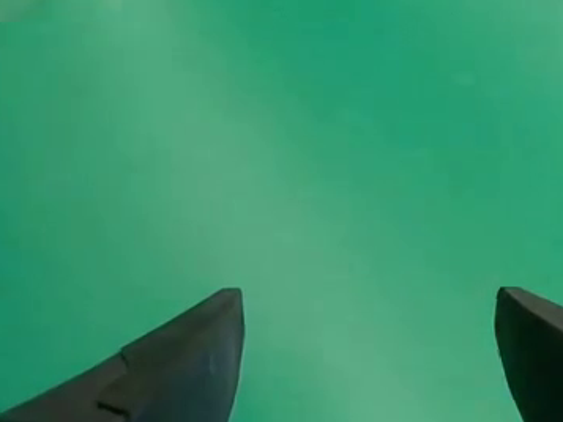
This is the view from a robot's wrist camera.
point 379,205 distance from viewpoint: 280 millimeters.
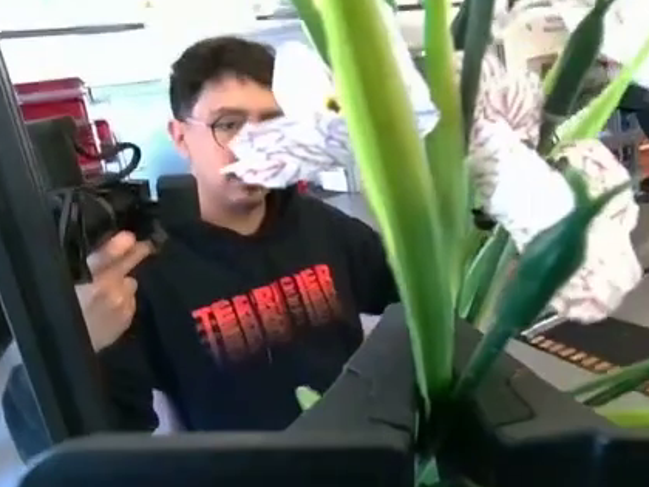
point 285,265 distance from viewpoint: 765 millimeters.
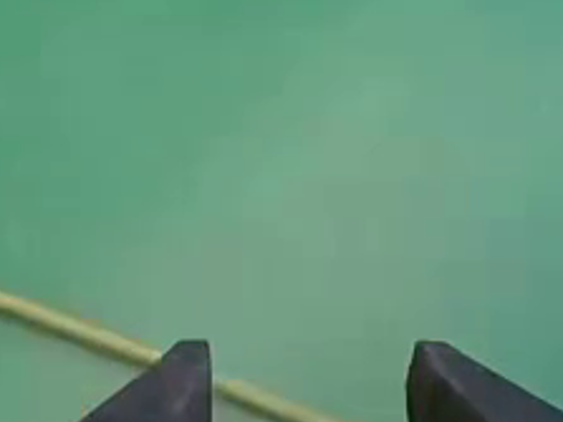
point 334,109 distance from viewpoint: 247 millimeters.
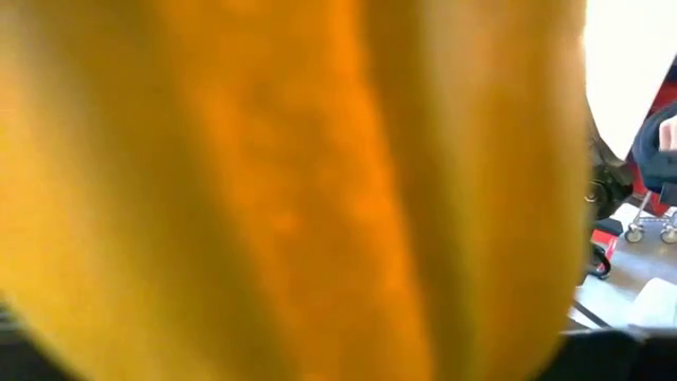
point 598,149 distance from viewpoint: 398 millimeters.
